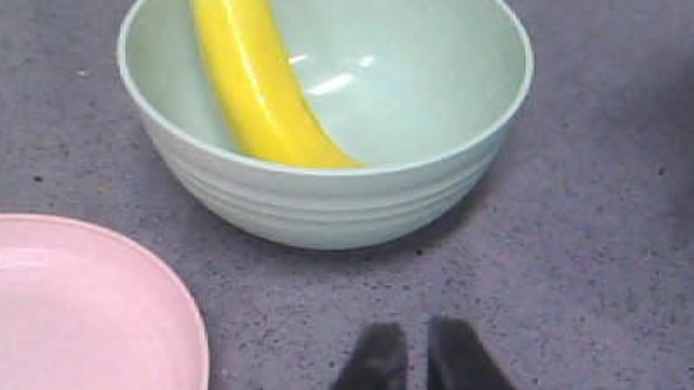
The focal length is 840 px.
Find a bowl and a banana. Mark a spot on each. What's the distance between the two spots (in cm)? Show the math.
Bowl: at (411, 60), depth: about 49.3 cm
Banana: at (273, 126), depth: about 41.2 cm
Gap in the image plane: about 7.9 cm
Depth gap = 49.3 - 41.2 = 8.1 cm
Total distance = sqrt(gap in the image plane^2 + depth gap^2) = sqrt(7.9^2 + 8.1^2) = 11.3 cm
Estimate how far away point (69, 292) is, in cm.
38.7
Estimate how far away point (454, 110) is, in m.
0.465
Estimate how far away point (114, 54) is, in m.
0.534
